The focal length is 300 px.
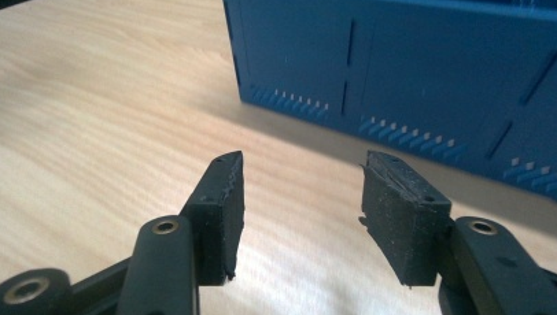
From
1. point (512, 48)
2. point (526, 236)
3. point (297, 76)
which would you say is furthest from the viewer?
point (297, 76)

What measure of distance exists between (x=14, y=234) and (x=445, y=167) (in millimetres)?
248

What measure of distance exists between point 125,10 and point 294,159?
1.210 ft

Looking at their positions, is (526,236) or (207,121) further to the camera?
(207,121)

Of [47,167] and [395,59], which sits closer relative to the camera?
[395,59]

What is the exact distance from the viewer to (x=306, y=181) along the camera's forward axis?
17.8 centimetres

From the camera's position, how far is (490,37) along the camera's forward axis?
0.408 feet

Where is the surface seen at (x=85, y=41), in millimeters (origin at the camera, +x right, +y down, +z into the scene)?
(-221, -133, 340)

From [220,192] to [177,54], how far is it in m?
0.271

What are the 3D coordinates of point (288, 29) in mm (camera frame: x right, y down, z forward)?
(6, -75, 173)

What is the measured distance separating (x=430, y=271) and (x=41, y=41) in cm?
44.8

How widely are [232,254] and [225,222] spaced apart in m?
0.013

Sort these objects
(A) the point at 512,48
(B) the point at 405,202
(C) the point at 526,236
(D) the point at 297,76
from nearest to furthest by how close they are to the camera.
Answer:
(B) the point at 405,202, (A) the point at 512,48, (C) the point at 526,236, (D) the point at 297,76

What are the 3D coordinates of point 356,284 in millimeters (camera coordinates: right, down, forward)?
(35, 57, 134)

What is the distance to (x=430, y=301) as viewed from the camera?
0.127 metres

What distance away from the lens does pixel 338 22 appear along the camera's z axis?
155 mm

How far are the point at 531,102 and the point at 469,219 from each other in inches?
4.02

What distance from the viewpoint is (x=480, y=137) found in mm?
155

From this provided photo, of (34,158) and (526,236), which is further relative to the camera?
(34,158)

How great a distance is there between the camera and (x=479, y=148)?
15.9 cm

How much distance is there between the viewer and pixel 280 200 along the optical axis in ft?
0.555

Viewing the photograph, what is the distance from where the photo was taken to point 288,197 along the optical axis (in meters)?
0.170

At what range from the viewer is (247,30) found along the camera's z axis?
18.9cm
